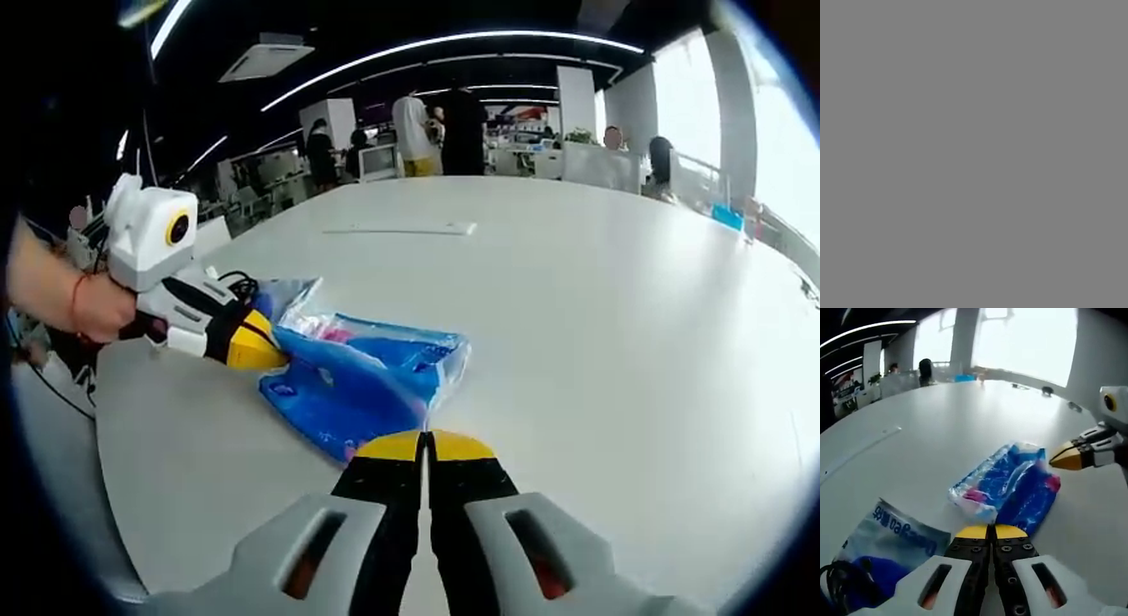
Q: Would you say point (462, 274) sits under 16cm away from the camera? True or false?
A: False.
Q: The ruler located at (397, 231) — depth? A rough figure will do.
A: Looks like 44cm.
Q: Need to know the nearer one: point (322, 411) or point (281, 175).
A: Looks like point (322, 411).
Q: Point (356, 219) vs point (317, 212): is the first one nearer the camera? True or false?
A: True.
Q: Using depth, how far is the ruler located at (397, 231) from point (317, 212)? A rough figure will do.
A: About 40cm.
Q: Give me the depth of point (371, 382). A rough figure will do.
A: 15cm or so.
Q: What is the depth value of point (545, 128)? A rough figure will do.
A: The depth is 414cm.
